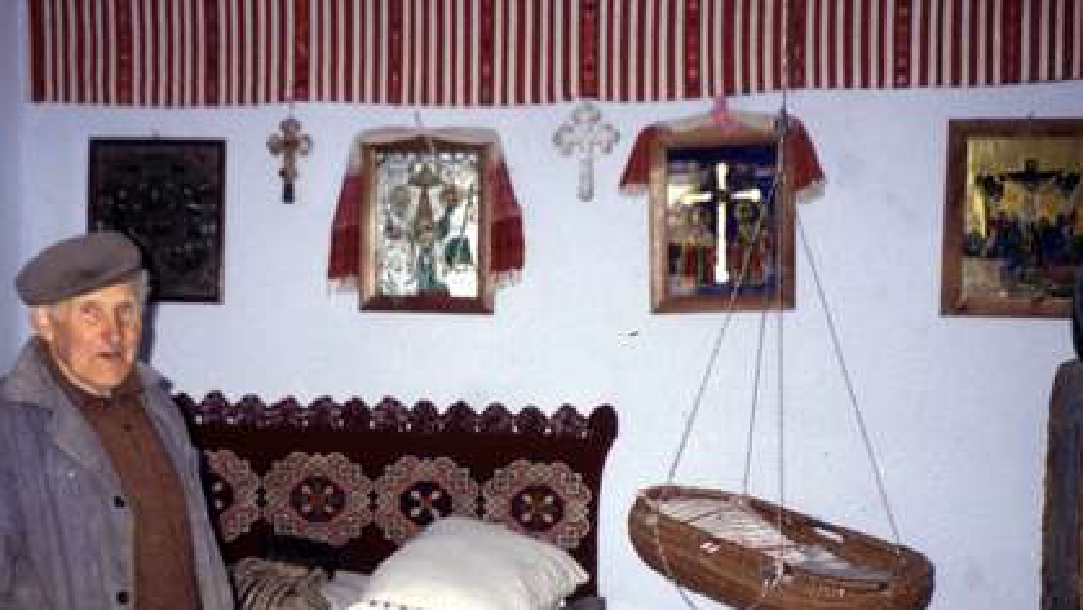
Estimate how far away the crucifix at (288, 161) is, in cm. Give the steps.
Endpoints: (292, 113), (286, 204)
Physical size ≈ 30.9 cm
Apparent size = √((292 - 286)² + (204 - 113)²) = 91 px
Focal length ≈ 1280 px
Depth = focal length × physical size / apparent size = 1280 × 30.9 / 91 = 434.6 cm
